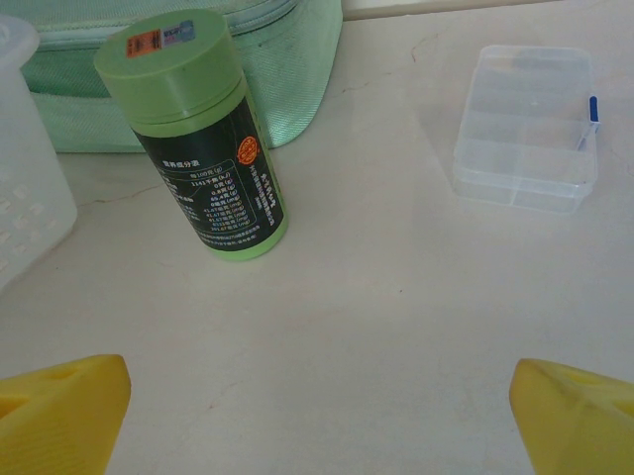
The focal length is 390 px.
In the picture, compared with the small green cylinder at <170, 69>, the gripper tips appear lower.
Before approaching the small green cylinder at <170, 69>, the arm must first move 4.8 centimetres left and 6.5 centimetres up.
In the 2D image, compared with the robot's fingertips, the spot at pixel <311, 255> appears higher.
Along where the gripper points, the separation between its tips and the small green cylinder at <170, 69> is 6.5 centimetres.
